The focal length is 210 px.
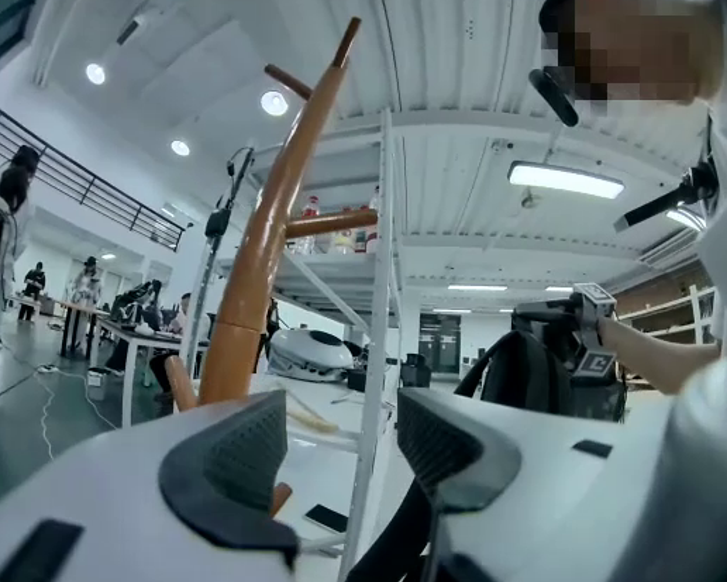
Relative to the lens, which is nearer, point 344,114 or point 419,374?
point 344,114

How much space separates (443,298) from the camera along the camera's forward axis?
498.3 cm

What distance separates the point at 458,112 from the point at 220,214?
1786mm

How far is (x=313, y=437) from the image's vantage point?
402 millimetres

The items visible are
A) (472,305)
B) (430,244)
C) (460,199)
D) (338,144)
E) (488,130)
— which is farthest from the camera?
(472,305)

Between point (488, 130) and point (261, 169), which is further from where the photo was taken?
point (488, 130)

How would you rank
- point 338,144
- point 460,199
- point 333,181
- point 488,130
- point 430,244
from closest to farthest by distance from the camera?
point 338,144 < point 333,181 < point 488,130 < point 460,199 < point 430,244

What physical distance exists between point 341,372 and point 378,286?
63.4 cm

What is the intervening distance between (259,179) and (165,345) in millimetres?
1416

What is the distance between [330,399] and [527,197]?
2.318 metres

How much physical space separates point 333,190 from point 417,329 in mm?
4526

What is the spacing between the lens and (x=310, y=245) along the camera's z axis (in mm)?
629

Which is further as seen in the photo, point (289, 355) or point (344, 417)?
point (289, 355)

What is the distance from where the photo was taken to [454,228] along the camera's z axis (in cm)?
300.6

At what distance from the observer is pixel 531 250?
298.9 cm

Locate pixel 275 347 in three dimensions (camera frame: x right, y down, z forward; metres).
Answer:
(-0.439, 0.285, 0.996)

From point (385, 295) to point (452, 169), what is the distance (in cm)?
211.7

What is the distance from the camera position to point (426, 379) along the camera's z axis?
8.544 feet

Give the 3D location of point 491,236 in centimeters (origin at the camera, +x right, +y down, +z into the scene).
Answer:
(200.6, -85.5, 307.6)

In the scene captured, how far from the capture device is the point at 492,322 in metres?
4.823

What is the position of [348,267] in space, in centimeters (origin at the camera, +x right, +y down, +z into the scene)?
(-4.1, -6.7, 58.6)

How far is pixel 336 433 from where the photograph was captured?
43.0 centimetres

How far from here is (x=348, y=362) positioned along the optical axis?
1018mm
